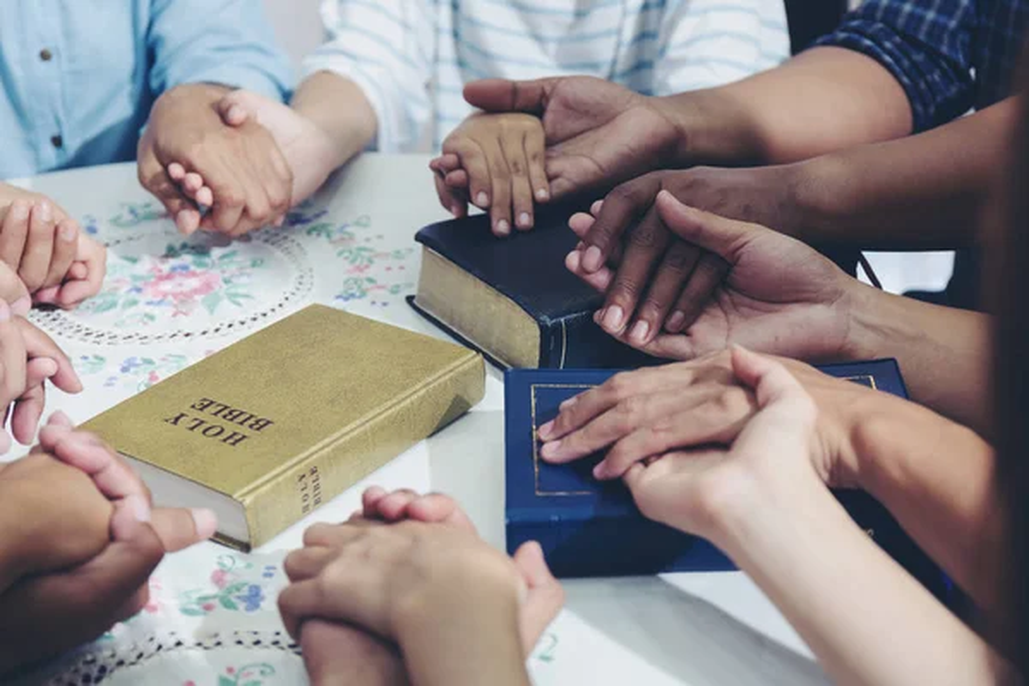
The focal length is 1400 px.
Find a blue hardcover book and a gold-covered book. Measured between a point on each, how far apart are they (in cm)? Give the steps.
Blue hardcover book: pixel (611, 511), depth ≈ 61.5 cm
Gold-covered book: pixel (290, 419), depth ≈ 67.1 cm
Offset across the image ≈ 15.5 cm
Depth offset = 67.1 - 61.5 = 5.6 cm
Distance = √(offset across the image² + depth offset²) = √(15.5² + 5.6²) = 16.5 cm
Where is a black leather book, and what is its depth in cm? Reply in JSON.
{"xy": [515, 295], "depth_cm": 74.3}
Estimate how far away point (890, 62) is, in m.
1.036
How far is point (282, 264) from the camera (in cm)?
87.4
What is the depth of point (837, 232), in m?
0.868
